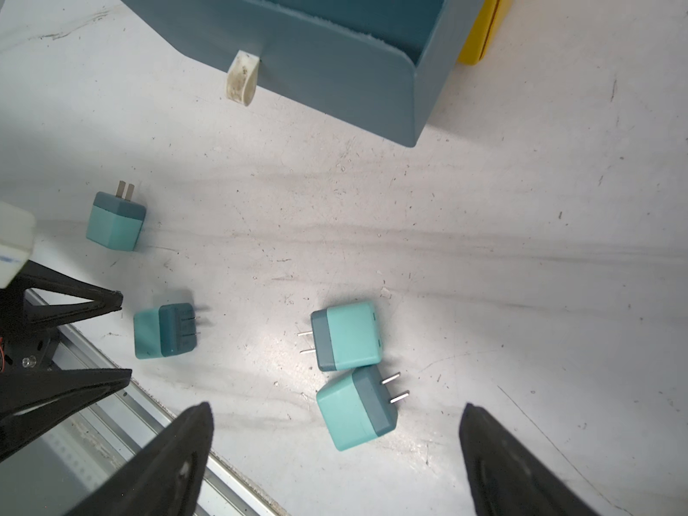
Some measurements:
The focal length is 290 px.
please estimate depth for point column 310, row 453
around 22.7 cm
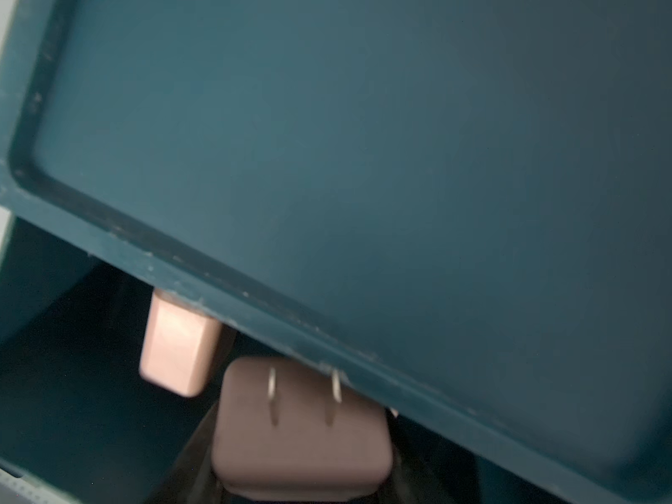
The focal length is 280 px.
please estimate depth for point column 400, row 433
around 7.7 cm
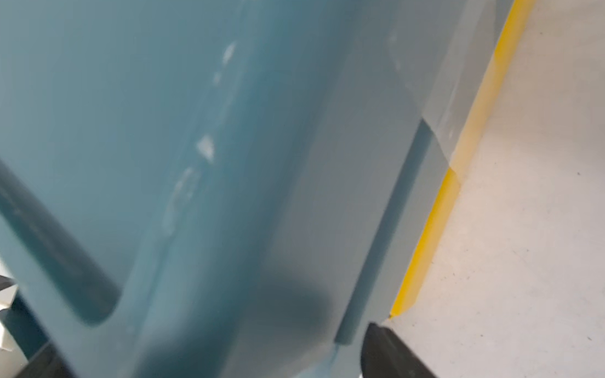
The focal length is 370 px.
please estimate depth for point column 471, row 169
around 25.0 cm
